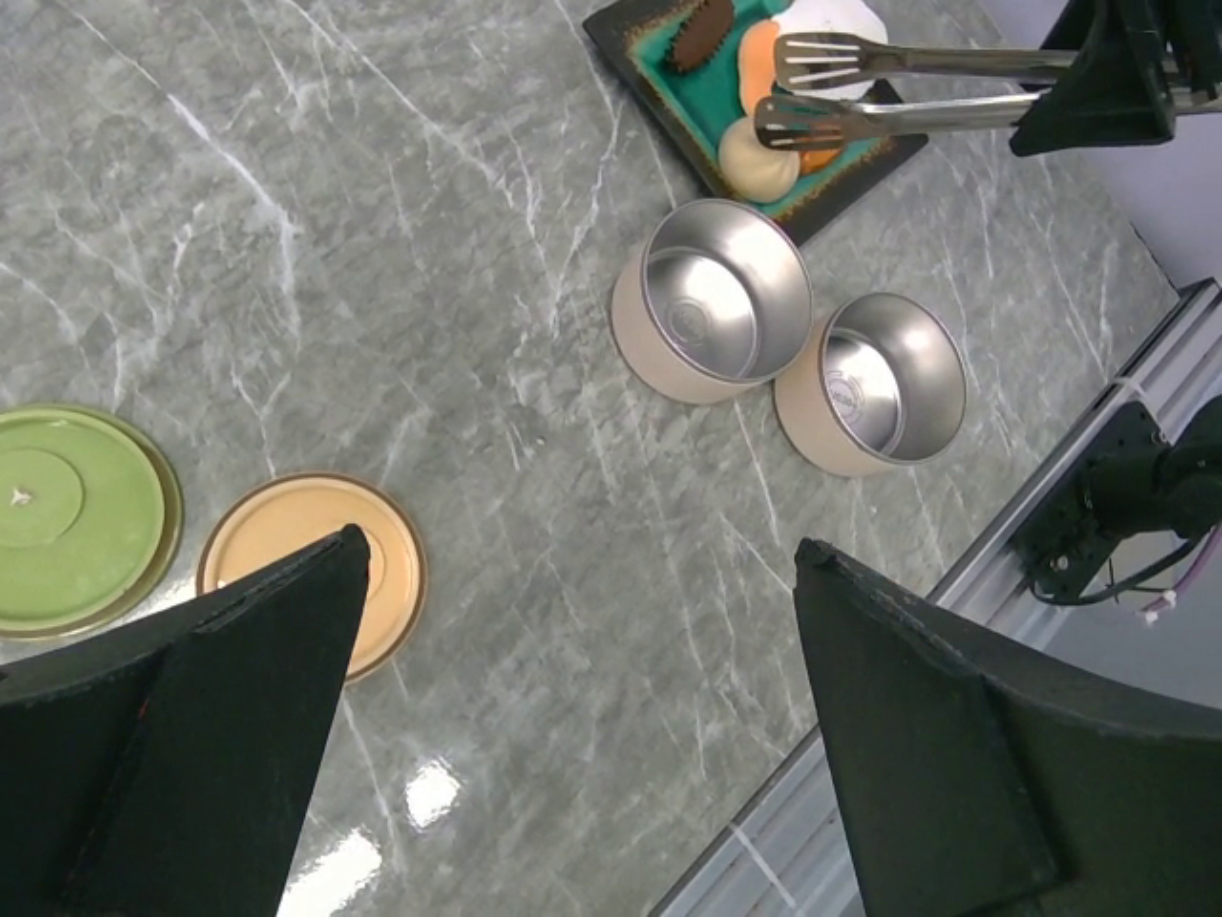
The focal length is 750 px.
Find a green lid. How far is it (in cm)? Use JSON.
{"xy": [83, 495], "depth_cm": 35.9}
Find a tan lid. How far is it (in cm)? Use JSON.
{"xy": [294, 511], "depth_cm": 39.2}
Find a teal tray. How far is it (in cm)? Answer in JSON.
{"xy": [694, 106], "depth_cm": 52.5}
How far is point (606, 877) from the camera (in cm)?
42.3
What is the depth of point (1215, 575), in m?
0.641
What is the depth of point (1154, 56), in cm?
34.2
